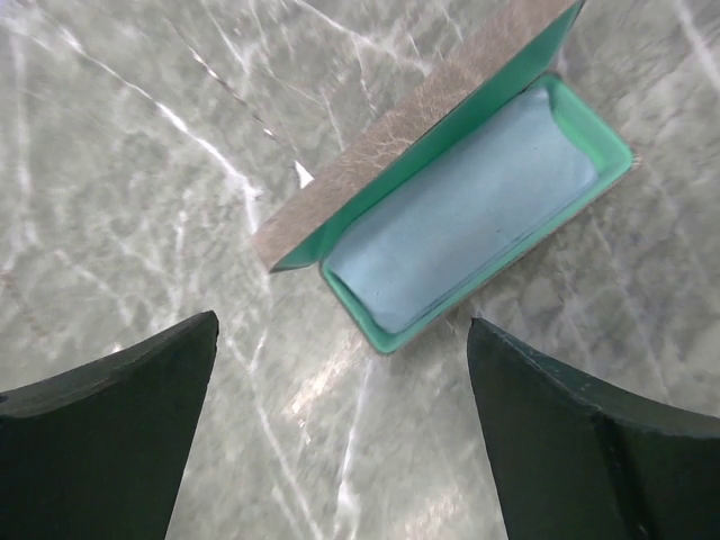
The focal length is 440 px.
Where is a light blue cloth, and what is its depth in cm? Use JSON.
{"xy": [513, 173], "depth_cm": 22.7}
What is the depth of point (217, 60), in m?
0.29
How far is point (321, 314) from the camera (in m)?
0.26
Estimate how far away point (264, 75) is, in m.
0.28
